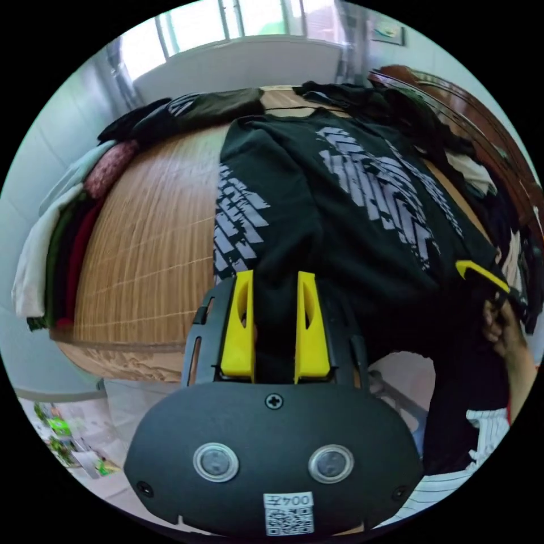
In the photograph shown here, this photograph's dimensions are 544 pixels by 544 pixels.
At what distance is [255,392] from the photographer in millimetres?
48

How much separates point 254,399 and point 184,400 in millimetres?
27

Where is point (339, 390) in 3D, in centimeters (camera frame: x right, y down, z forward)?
(2.4, 4.2, 4.8)

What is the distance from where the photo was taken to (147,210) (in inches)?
9.65

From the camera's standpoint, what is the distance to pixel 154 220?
23.2 centimetres

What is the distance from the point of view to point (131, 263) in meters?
0.204

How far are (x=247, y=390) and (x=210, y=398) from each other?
0.014m

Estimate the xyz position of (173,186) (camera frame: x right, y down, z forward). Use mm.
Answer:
(-210, -185, 262)

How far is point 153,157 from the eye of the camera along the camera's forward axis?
34.4 cm

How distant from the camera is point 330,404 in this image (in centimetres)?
4.4

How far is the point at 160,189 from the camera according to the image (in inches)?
10.44

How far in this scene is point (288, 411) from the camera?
43 millimetres

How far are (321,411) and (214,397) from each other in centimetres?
3.8

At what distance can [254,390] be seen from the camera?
48mm

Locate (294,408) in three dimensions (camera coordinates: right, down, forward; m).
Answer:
(0.007, 0.045, 0.043)

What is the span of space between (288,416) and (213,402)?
2.6 cm
